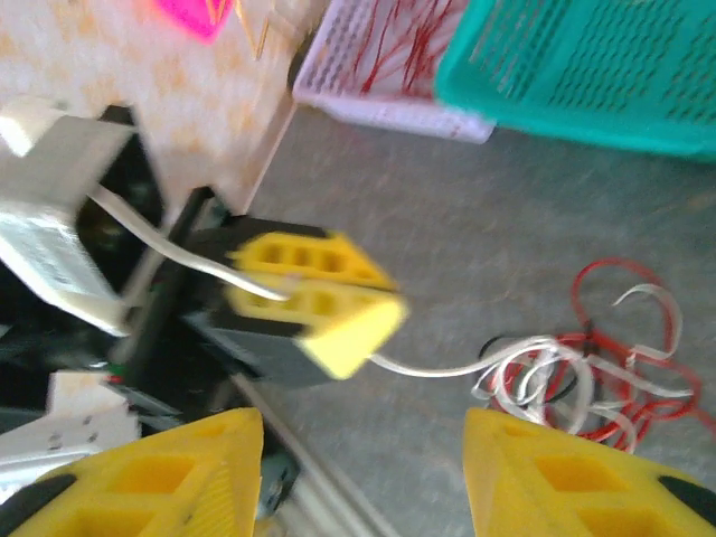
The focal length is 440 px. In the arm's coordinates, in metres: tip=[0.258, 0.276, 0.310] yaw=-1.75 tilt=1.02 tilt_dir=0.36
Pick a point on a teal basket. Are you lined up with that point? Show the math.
Teal basket: at (618, 73)
Where the gripper would land if lowered vertically: (628, 430)
Gap right in the picture ~ 0.050 m (measured parallel to the ground, though from here the point appears left of the landing spot)
Gap up in the picture ~ 0.284 m
Picture right, in the arm's axes = (cos(yaw), sin(yaw)) = (cos(-1.75), sin(-1.75)) = (-0.178, -0.984)
Picture up, in the arm's axes = (-sin(yaw), cos(yaw)) = (0.984, -0.178)
Move = gap right * picture right + gap up * picture up = 0.050 * (-0.178, -0.984) + 0.284 * (0.984, -0.178) = (0.271, -0.100) m
Goal = tip + move = (0.258, 0.276) + (0.271, -0.100) = (0.529, 0.176) m
Distance to move = sqrt(0.271**2 + (-0.100)**2) = 0.289 m
Lined up (within 0.02 m)? 0.289 >= 0.02, so no
